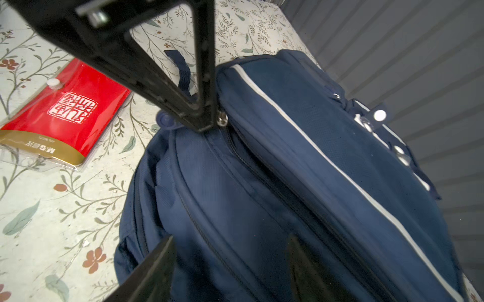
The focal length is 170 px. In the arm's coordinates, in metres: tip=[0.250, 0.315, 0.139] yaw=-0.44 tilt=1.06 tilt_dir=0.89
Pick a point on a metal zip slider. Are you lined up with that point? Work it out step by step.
Metal zip slider: at (221, 120)
Where the gripper would land if lowered straight down: (229, 246)
Gap right in the picture ≈ -0.019 m
Gap up in the picture ≈ 0.065 m
Picture right, in the arm's axes = (cos(yaw), sin(yaw)) = (cos(-0.44), sin(-0.44)) = (0.905, -0.426)
Picture up, in the arm's axes = (-sin(yaw), cos(yaw)) = (0.426, 0.905)
Move = gap right * picture right + gap up * picture up = -0.019 * (0.905, -0.426) + 0.065 * (0.426, 0.905) = (0.010, 0.067) m
New position = tip + move = (0.250, 0.315) + (0.010, 0.067) = (0.260, 0.382) m
Distance to move = sqrt(0.010^2 + 0.067^2) = 0.068 m
Lined up (within 0.02 m)? 0.068 >= 0.02, so no
